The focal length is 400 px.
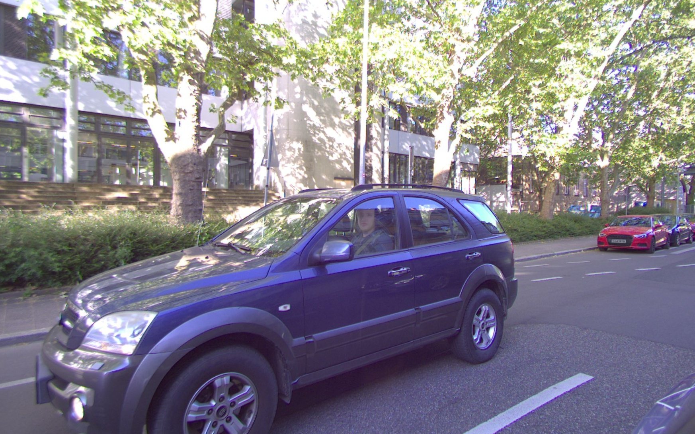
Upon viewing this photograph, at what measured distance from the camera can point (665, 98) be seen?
27.5 m

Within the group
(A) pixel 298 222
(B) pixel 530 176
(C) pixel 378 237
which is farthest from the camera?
(B) pixel 530 176

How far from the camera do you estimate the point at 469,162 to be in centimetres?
3625

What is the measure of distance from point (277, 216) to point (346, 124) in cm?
1794

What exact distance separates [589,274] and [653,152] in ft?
92.8

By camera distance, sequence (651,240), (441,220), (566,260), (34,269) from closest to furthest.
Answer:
(441,220)
(34,269)
(566,260)
(651,240)

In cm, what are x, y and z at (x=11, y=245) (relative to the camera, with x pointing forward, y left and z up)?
(645, 543, -43)

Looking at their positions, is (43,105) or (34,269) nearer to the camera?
(34,269)

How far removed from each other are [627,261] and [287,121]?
14556 millimetres

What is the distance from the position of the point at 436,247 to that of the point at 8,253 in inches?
266

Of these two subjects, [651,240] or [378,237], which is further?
[651,240]

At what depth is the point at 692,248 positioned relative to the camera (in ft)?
51.5

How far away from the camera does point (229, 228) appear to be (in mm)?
3910

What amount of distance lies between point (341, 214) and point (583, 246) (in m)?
15.8

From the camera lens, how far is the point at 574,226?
20031 millimetres

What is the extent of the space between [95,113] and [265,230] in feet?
61.5

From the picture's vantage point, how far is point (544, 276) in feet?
29.4

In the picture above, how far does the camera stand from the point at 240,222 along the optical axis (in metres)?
3.78

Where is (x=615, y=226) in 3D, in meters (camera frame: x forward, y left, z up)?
(15.26, -10.43, -0.37)

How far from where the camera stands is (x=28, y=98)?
16.1 metres

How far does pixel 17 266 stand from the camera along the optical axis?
631cm

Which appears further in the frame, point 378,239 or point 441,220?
point 441,220

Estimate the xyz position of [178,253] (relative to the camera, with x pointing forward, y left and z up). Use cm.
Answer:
(308, 130, -27)
